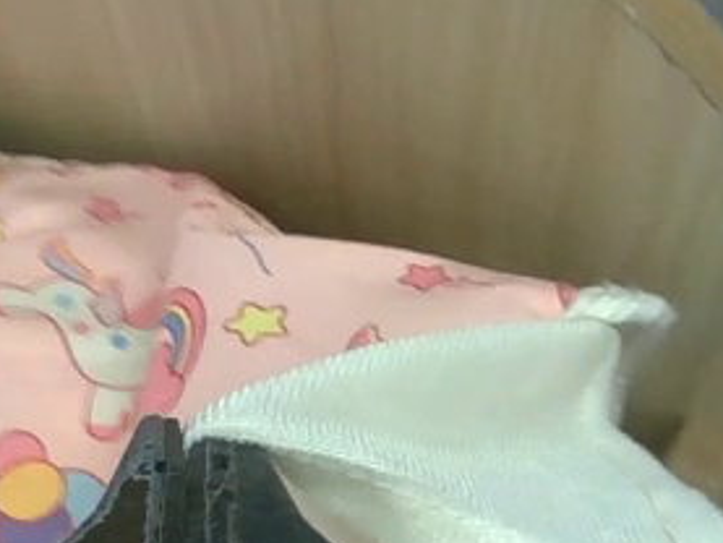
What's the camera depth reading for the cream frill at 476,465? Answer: 16.2 cm
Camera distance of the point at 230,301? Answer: 21.6 cm
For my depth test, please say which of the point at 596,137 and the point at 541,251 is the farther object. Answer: the point at 541,251
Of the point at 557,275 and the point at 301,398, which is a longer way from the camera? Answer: the point at 557,275
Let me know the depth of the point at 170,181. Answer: 29.4 cm
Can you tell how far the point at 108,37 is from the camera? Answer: 28.4 cm
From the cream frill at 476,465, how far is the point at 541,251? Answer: 10.6 cm
